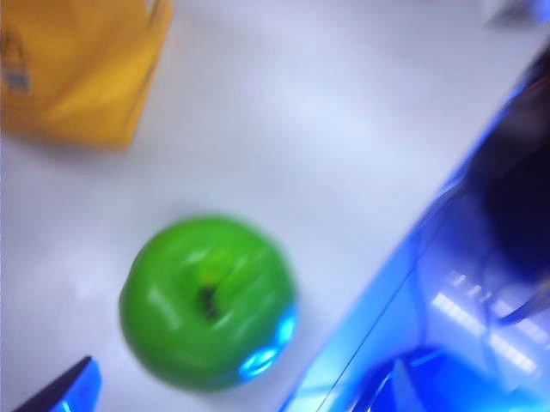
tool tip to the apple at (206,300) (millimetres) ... 63
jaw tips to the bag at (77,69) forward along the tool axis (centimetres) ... 14.5
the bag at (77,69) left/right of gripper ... left
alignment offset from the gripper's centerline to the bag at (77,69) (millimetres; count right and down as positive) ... -97, -44
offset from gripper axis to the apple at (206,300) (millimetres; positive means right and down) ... -21, 28
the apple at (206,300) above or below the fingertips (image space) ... above
